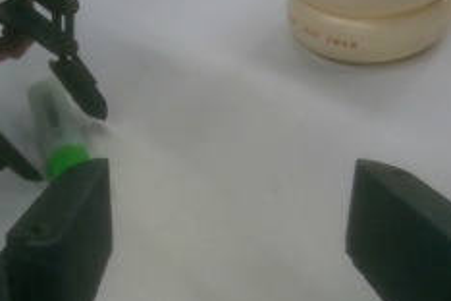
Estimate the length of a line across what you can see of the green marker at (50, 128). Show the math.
Physical span: about 2.3 cm
Endpoints: (36, 134), (72, 120)
Span in the image = sqrt((72 - 36)^2 + (134 - 120)^2) = 39 px
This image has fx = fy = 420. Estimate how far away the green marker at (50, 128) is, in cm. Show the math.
Distance from the camera = focal length * physical span / span in the image = 420 * 2.3 / 39 = 24.8 cm
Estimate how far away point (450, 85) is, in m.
0.233
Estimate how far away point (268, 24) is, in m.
0.305
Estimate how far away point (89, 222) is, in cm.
8.2
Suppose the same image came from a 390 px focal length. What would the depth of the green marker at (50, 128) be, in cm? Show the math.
Distance from the camera = focal length * physical span / span in the image = 390 * 2.3 / 39 = 23.0 cm
